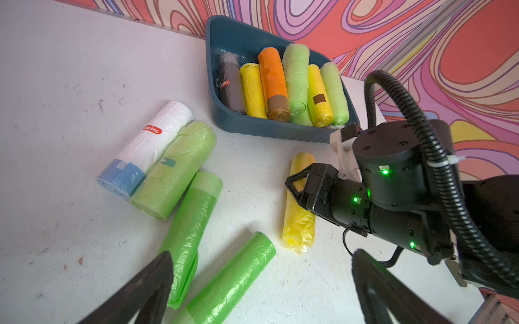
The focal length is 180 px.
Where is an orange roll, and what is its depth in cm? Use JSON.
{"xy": [271, 66], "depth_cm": 36.6}
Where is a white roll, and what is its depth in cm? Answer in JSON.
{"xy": [127, 170], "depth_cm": 21.5}
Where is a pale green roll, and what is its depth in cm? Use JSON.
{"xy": [296, 56], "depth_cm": 39.3}
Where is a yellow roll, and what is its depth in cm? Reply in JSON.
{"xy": [321, 114], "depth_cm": 37.2}
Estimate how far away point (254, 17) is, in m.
0.460
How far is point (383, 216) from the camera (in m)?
0.200
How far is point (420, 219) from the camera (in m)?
0.174
